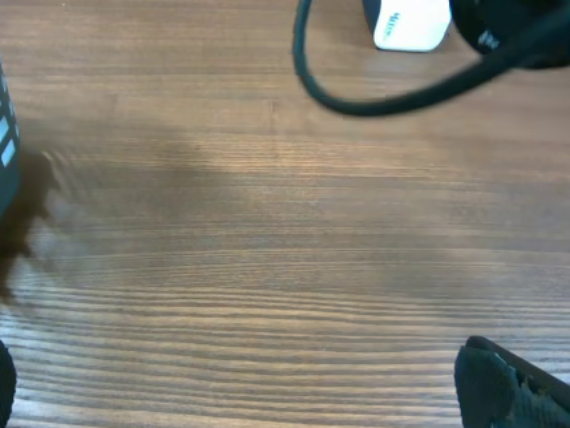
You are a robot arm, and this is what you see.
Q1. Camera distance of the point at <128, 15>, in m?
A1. Approx. 0.512 m

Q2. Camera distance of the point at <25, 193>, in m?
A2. Approx. 0.347 m

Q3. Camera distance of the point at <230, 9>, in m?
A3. Approx. 0.553 m

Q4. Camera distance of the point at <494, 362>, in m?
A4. Approx. 0.087 m

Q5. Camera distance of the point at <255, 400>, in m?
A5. Approx. 0.289 m

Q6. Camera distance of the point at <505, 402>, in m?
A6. Approx. 0.081 m

